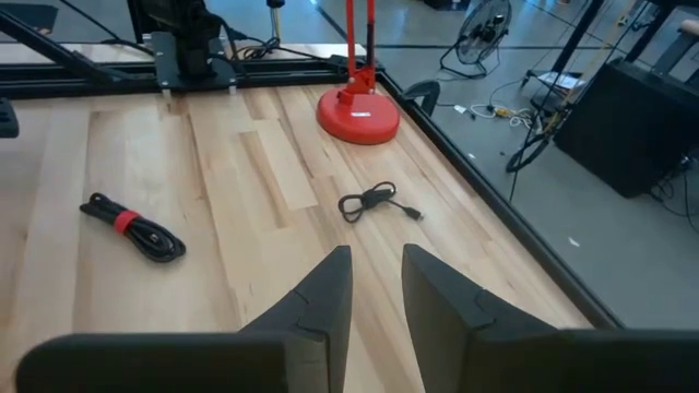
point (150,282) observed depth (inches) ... 14.2
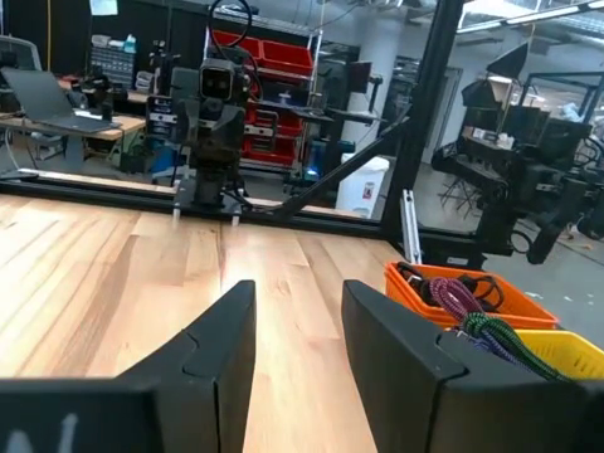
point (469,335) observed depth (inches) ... 14.1
